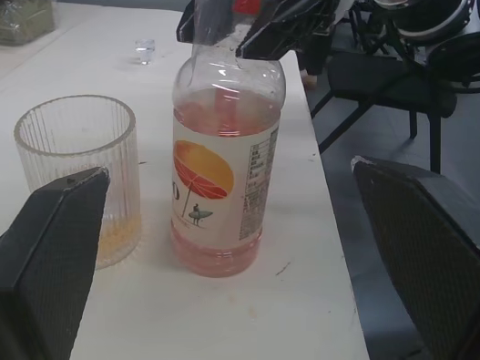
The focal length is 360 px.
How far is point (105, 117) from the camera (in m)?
0.240
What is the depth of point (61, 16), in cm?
69.4
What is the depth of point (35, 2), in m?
0.570
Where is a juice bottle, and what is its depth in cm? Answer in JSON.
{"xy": [228, 97], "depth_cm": 17.3}
